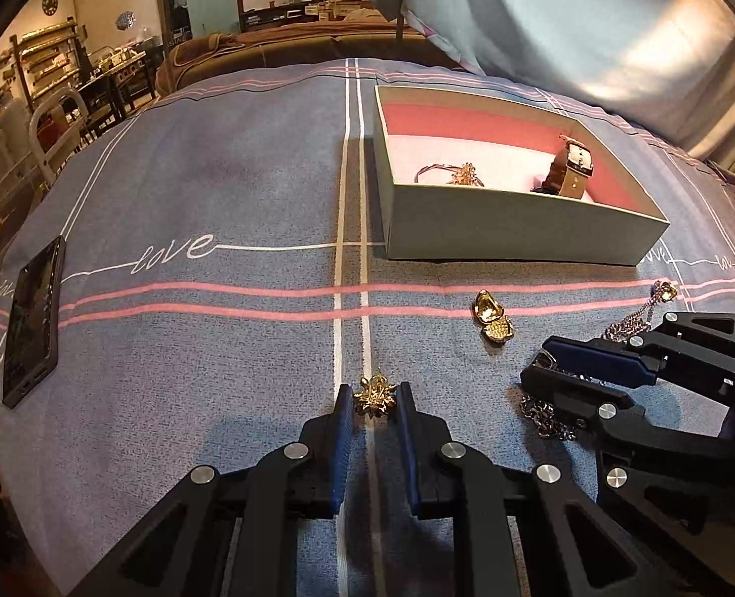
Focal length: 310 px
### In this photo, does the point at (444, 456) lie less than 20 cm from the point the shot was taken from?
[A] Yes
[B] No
[A] Yes

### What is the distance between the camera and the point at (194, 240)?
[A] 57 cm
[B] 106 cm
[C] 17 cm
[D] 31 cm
[C] 17 cm

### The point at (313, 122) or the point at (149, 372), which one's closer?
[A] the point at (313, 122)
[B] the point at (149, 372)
[B] the point at (149, 372)

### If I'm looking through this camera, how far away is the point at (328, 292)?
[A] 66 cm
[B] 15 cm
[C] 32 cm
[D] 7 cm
[B] 15 cm

